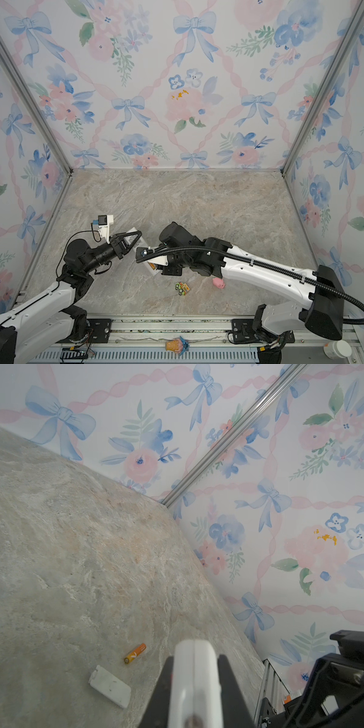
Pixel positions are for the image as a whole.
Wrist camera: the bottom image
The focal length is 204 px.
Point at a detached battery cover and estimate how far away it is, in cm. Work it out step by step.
Position in the image: (110, 685)
Opposite edges: (91, 673), (129, 700)
Span in the image = sqrt((129 - 91)**2 + (700 - 673)**2) = 47 px
Actual span ~ 6.2 cm
Distance = focal length * actual span / span in the image = 204 * 6.2 / 47 = 26.9 cm
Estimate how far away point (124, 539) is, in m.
0.486
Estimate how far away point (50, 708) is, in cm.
20.4
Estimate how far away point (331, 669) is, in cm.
16.9
